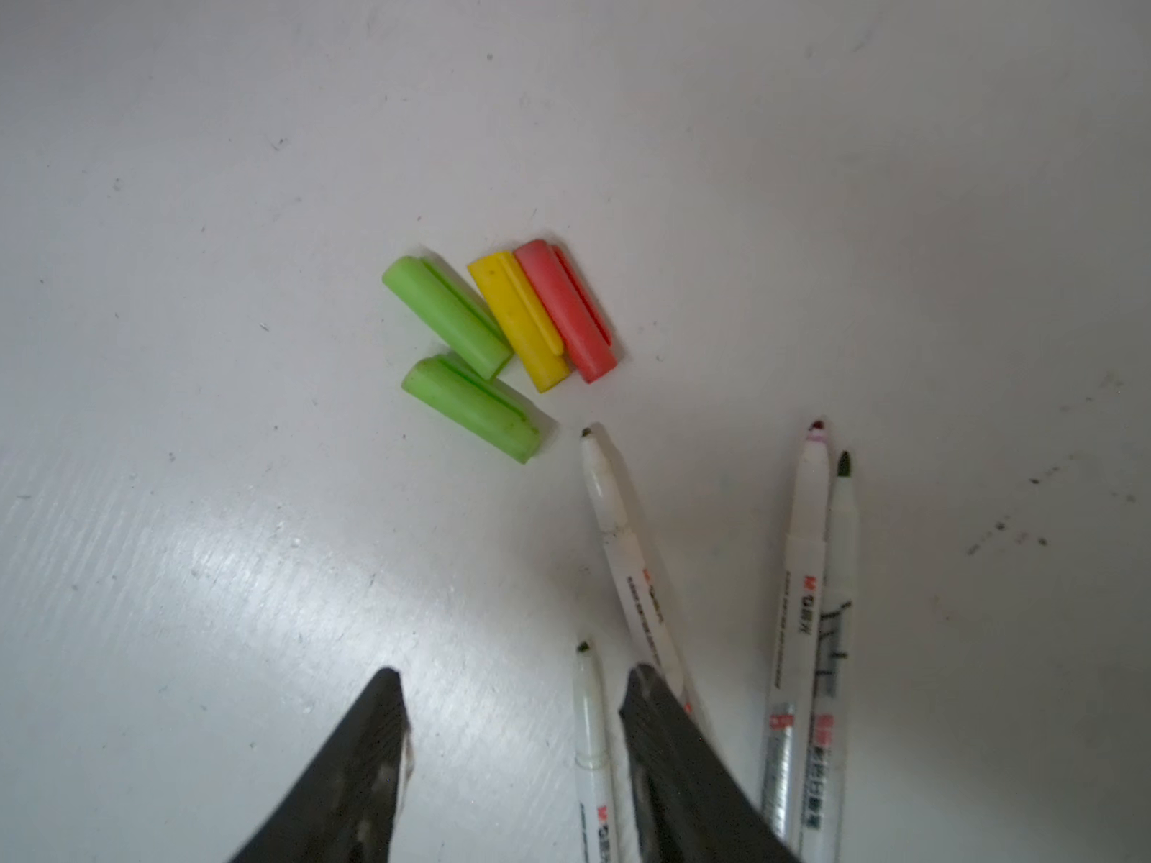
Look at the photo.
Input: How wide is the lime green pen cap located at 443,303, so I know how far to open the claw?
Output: roughly 1.6 cm
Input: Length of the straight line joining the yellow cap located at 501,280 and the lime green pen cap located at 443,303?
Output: Best guess: 1.8 cm.
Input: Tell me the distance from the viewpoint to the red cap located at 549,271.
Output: It's about 13.8 cm away.
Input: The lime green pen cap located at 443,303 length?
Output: I make the lime green pen cap located at 443,303 about 4.1 cm.
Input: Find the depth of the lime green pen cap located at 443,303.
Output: Looks like 14.1 cm.
